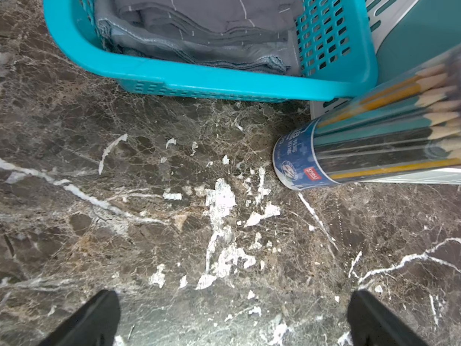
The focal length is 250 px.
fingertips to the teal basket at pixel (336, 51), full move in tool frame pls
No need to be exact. Right: 10 cm, then up: 7 cm, then forward: 21 cm.
